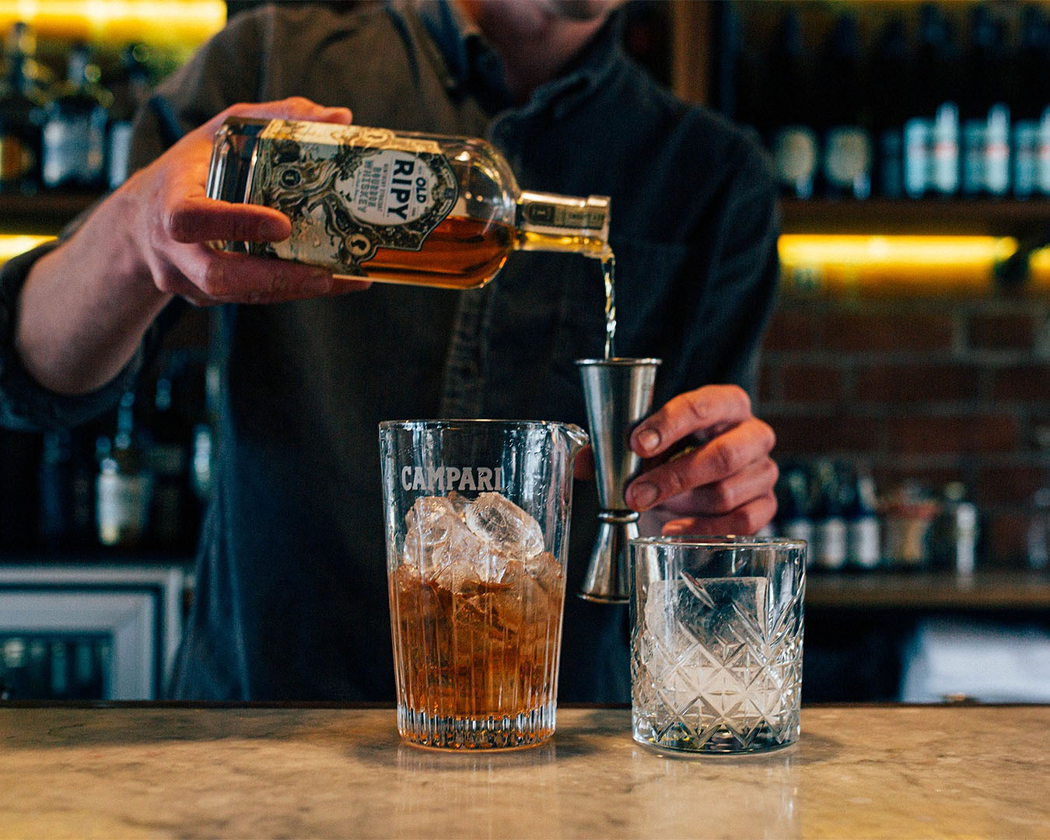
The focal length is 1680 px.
Measured in 3D, the distance from the metal jigger near (614, 465) to the whiskey bottle near (393, 203) is 168 mm.
The distance from the camera to the metal jigger near (614, 465) comes out to 823 mm.
Physically, out of the metal jigger near (614, 465) and the whiskey bottle near (393, 203), the larger is the whiskey bottle.
For the whiskey bottle near (393, 203), the width is 74 mm.
